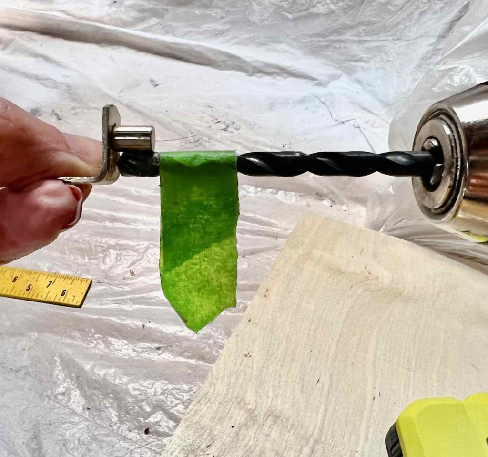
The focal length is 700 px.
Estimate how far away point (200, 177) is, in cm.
17.3
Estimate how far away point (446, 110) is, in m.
0.158
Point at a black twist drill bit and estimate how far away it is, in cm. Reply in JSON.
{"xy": [303, 163], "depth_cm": 16.7}
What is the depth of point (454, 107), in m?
0.156
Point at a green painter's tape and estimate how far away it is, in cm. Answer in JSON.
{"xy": [199, 233], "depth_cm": 18.1}
